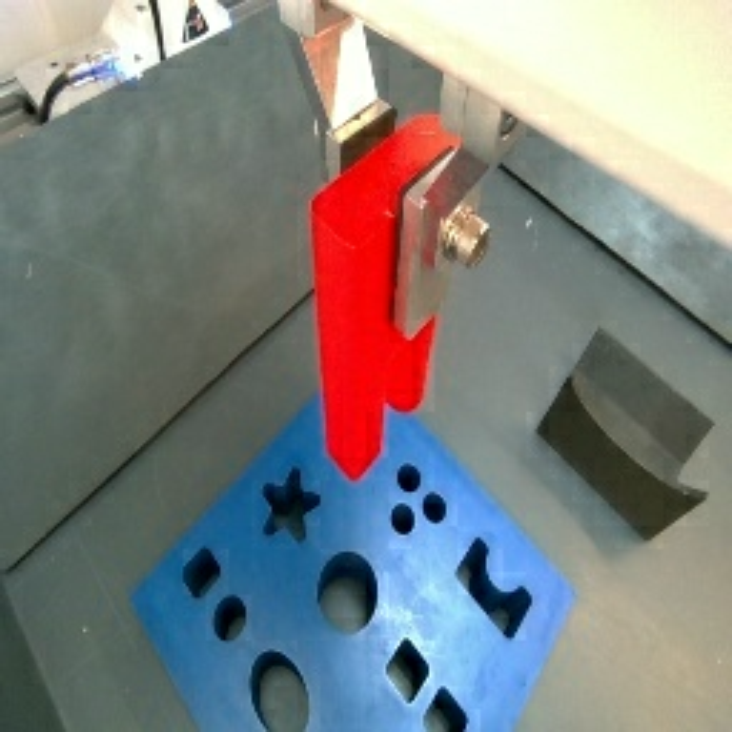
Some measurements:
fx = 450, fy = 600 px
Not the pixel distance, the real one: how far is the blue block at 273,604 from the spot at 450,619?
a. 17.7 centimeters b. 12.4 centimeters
b
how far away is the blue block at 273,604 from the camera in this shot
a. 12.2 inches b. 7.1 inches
a
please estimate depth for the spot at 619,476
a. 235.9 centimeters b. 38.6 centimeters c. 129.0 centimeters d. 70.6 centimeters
b
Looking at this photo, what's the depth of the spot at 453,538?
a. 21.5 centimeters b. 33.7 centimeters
b
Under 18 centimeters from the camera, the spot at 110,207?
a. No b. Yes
a
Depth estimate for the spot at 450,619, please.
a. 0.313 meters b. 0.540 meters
a
